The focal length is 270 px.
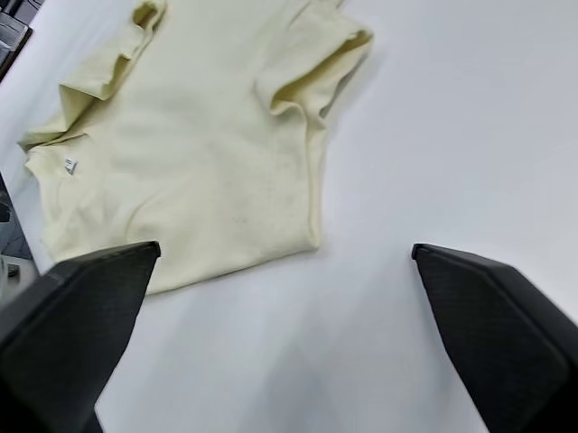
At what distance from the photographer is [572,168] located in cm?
8.5

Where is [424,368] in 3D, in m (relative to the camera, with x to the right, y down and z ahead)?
(0.043, 0.043, 0.087)

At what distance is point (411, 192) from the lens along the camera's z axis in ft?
0.346

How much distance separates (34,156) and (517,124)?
1.232 ft

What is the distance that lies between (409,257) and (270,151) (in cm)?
8.4

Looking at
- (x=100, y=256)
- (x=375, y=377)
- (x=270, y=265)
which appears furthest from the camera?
(x=270, y=265)

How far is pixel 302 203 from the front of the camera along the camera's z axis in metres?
0.122

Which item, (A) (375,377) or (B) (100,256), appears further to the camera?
(A) (375,377)

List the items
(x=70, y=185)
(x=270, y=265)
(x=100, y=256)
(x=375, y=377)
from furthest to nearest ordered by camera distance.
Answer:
1. (x=70, y=185)
2. (x=270, y=265)
3. (x=375, y=377)
4. (x=100, y=256)

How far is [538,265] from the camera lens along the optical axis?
0.082m

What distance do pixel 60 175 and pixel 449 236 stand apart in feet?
1.039

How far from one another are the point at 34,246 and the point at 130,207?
0.433 feet

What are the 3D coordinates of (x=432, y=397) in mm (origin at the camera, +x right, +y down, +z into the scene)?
(44, 51, 84)

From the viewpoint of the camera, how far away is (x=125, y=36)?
28.4 cm

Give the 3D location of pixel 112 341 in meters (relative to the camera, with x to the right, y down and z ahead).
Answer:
(-0.047, 0.029, 0.073)

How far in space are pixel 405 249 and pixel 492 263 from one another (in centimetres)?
3.6

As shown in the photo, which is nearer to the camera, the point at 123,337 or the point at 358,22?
the point at 123,337

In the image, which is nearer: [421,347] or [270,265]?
[421,347]

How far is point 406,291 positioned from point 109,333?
0.091 m

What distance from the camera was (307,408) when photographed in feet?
0.329

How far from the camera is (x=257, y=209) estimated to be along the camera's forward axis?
0.436 ft

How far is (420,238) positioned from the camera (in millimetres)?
100

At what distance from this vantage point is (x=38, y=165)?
26.1 centimetres
